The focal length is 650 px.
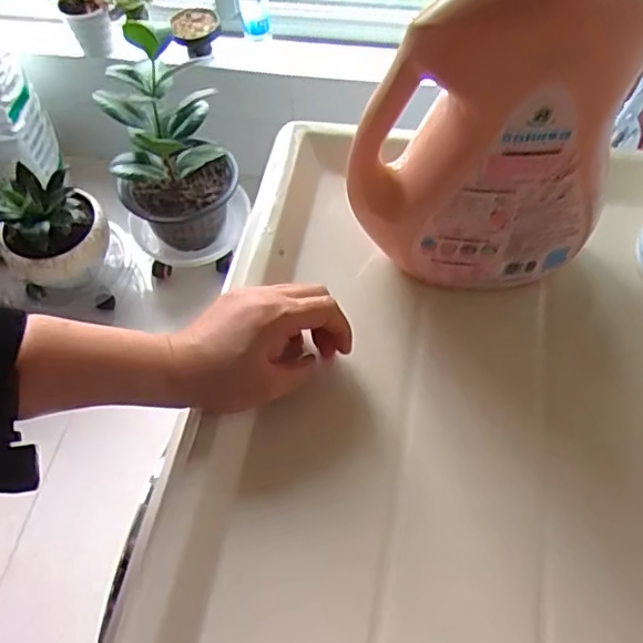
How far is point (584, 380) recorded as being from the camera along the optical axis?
47.1 centimetres

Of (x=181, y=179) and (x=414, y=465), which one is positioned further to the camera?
(x=181, y=179)

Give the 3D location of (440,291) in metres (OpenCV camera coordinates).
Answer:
(0.096, -0.024, 0.522)

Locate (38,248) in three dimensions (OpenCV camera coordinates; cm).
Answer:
(-61.4, -15.7, 139.6)

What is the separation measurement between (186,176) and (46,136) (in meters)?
0.443

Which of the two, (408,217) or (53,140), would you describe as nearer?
(408,217)

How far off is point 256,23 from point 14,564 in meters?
1.286

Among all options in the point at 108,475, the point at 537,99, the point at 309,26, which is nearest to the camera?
the point at 537,99

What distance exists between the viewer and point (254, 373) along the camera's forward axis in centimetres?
43.9

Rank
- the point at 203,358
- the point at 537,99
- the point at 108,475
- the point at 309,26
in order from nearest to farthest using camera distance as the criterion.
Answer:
the point at 537,99 → the point at 203,358 → the point at 108,475 → the point at 309,26

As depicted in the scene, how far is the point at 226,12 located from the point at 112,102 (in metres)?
0.349

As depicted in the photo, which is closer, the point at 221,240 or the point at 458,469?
the point at 458,469

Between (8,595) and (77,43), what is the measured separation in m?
1.283

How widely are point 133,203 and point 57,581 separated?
807mm

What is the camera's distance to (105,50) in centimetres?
153.0

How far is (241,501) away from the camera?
0.428m

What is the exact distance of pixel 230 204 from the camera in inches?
59.72

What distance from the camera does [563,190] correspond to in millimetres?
426

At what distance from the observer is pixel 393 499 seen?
0.430 metres

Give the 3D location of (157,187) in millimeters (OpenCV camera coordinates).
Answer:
(-374, -305, 1475)

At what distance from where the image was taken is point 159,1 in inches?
63.56

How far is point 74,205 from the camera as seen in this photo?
1460 millimetres

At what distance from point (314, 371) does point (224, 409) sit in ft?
0.227
